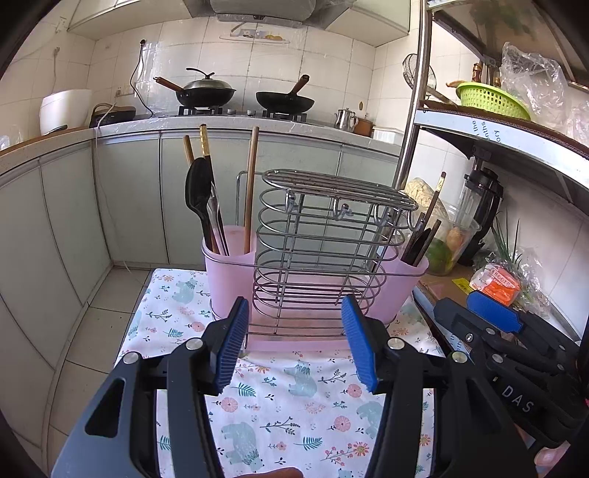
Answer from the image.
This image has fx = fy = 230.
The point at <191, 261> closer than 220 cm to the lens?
yep
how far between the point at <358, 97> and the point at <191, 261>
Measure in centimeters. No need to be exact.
149 cm
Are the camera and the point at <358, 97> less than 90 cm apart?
nope
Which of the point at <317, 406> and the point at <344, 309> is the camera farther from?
the point at <317, 406>
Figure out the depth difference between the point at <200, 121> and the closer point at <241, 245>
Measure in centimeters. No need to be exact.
50 cm
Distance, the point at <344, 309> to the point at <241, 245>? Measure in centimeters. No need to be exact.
15 cm
